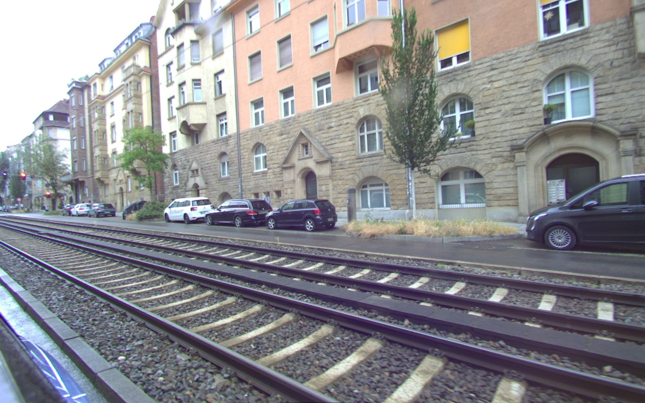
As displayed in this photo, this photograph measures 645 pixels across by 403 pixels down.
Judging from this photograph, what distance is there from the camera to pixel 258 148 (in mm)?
25139

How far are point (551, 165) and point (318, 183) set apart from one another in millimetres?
11556

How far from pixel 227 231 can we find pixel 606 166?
52.2 ft

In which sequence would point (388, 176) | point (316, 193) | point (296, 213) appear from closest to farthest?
point (296, 213) → point (388, 176) → point (316, 193)

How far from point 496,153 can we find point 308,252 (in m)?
9.68

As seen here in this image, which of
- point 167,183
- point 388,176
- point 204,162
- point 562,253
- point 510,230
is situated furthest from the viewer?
point 167,183

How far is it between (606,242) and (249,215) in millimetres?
14226

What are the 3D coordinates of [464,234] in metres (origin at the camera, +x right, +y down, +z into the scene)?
(4.82, 1.10, 10.98)

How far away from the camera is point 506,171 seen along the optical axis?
45.2 feet

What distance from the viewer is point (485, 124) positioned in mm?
14258

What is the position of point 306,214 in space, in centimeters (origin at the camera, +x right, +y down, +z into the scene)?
(-51, 63, 1512)

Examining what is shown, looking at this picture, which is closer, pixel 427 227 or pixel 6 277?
pixel 6 277

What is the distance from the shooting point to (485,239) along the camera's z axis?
35.6 ft

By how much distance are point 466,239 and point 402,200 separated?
6.22 meters

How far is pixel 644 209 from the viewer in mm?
7766

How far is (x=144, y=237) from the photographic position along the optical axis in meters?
14.9

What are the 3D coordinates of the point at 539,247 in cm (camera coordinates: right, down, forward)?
(630, 129, 952)

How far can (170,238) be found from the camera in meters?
14.5

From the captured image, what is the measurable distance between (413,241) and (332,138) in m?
9.93

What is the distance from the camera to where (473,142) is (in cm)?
1463

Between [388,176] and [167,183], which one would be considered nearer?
[388,176]

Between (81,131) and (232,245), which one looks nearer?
(232,245)

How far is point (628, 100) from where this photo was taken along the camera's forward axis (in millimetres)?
11388
